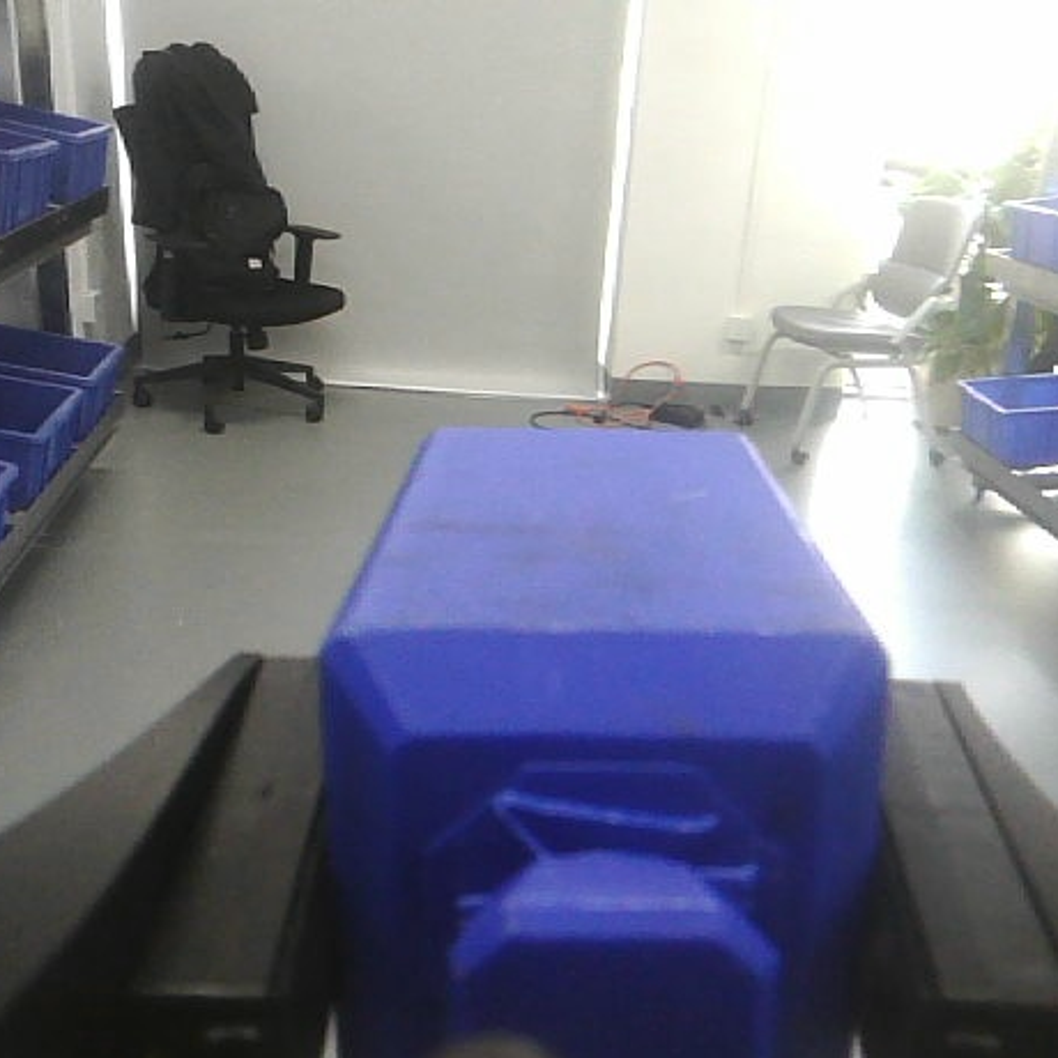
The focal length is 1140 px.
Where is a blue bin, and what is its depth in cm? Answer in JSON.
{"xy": [596, 645], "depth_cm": 8.0}
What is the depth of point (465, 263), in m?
3.794
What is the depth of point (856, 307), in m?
3.890
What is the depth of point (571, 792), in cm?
7.5
